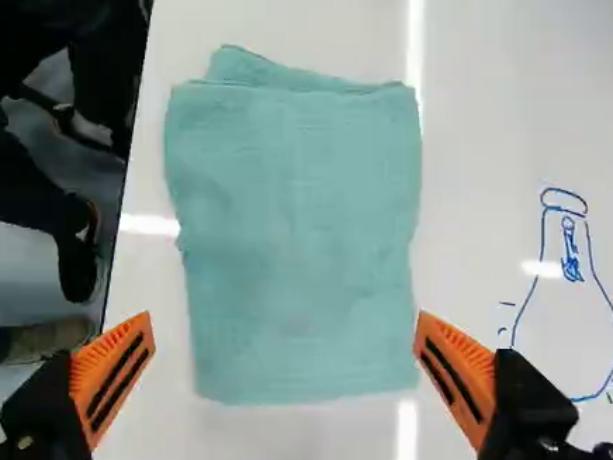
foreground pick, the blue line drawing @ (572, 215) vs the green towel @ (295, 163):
green towel
